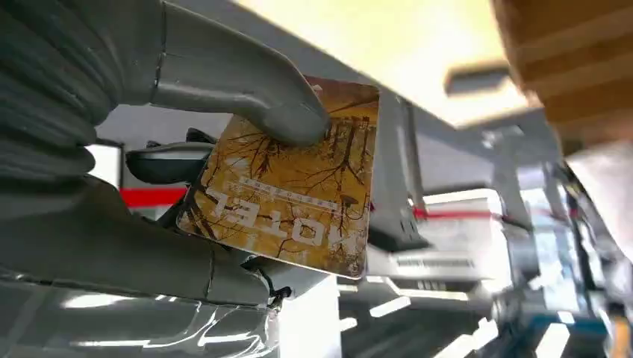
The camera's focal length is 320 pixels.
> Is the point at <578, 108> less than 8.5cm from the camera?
No
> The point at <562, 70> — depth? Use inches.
Looks like 6.4in.
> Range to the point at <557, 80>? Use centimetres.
Its depth is about 16.4cm.
